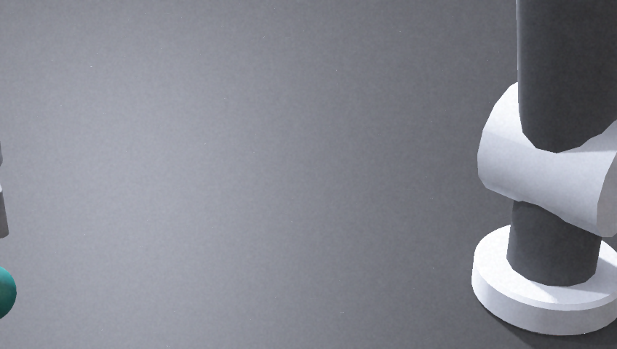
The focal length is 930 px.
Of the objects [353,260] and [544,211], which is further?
[353,260]

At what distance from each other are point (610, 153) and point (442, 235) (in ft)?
0.853

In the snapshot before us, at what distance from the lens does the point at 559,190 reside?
755 mm

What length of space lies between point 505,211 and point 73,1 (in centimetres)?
90.3

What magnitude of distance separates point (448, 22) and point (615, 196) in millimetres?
776

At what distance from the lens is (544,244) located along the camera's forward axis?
80.5 centimetres

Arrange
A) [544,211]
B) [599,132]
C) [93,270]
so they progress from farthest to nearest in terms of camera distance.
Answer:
[93,270] → [544,211] → [599,132]

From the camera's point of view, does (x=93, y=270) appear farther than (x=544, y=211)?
Yes

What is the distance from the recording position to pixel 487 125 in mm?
793

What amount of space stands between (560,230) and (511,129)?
0.322 feet

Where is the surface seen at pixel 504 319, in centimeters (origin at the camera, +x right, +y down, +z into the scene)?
(17.5, 12.9, 82.8)

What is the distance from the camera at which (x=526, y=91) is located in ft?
2.428

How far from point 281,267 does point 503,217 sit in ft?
0.821

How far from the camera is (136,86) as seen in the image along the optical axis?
1270 millimetres

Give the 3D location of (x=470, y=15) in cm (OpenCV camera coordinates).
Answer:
(26.5, -26.0, 151.8)

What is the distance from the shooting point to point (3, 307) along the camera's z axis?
0.652 meters

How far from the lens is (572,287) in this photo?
82.0cm

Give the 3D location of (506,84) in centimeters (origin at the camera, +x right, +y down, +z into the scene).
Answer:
(27.4, -12.4, 128.1)

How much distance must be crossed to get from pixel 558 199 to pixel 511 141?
62mm

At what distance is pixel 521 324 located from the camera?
81.8 cm

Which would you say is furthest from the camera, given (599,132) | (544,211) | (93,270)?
(93,270)

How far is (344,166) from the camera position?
3.539 feet

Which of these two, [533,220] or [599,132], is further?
[533,220]
